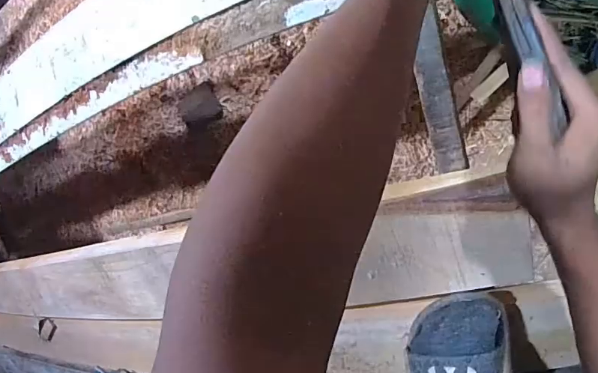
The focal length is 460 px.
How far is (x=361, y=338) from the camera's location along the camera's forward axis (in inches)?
21.76

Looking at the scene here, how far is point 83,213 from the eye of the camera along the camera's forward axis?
138.5 centimetres

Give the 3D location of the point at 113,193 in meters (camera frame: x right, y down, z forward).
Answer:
(-0.542, 0.021, 1.245)

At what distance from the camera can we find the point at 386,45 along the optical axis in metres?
0.24

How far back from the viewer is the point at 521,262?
1.386 feet

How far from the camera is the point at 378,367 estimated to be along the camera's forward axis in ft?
1.83

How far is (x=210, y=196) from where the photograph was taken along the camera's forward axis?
194mm

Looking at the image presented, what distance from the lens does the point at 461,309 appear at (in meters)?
0.44

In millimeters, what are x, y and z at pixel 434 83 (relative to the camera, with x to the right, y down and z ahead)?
(124, -97, 409)

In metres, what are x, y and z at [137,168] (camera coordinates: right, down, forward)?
(-0.420, -0.041, 1.131)

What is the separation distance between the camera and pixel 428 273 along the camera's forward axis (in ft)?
1.51

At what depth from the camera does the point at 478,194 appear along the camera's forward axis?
403 millimetres
